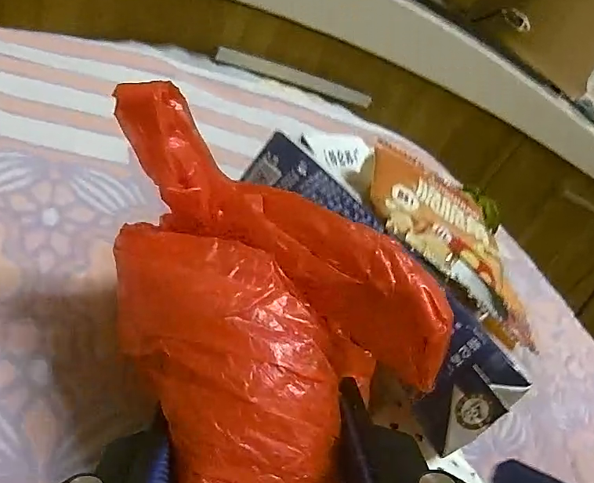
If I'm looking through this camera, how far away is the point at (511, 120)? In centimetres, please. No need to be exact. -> 46 centimetres.
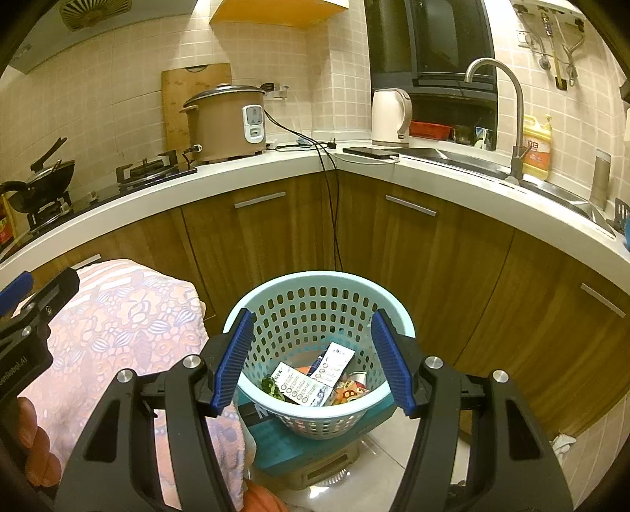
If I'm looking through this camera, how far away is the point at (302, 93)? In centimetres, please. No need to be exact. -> 106 centimetres.
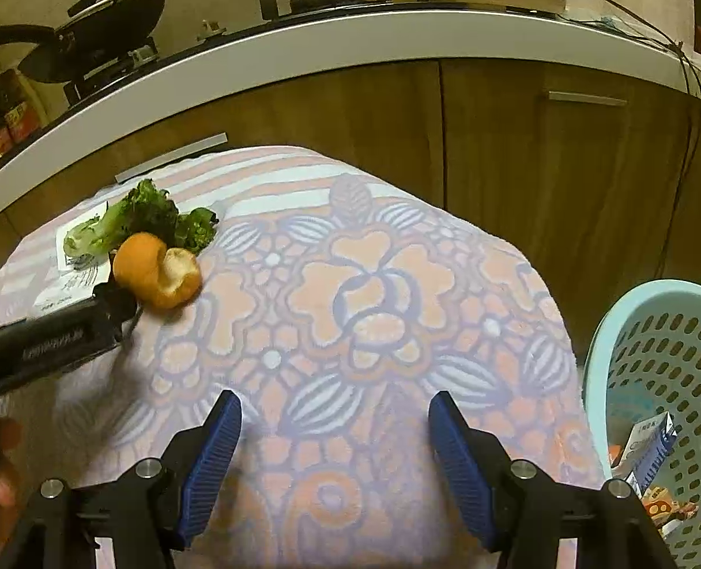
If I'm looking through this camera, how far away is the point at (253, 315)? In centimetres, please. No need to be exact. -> 17 centimetres.
